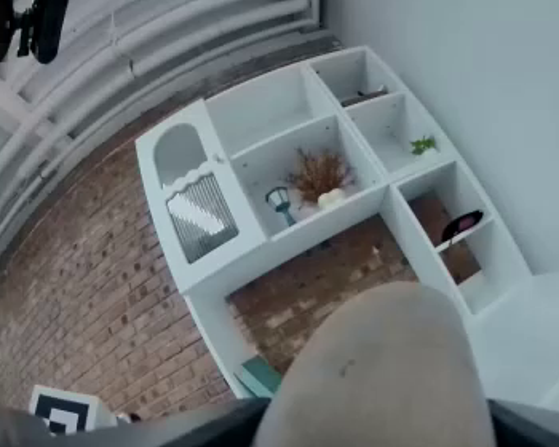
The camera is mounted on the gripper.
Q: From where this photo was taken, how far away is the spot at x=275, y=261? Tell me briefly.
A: It's roughly 0.882 meters from the lens.
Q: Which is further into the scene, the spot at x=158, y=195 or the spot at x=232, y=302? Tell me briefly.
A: It would be the spot at x=232, y=302.
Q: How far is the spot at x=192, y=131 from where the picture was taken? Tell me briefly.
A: Its depth is about 0.928 meters.
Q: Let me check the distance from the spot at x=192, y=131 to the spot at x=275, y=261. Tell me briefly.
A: Best guess: 0.559 meters.
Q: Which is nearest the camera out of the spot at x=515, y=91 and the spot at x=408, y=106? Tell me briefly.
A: The spot at x=515, y=91 is nearer the lens.
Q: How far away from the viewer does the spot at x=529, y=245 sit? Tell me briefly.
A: Depth: 0.505 meters.
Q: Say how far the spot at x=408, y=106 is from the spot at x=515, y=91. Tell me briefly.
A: It's about 0.426 meters.
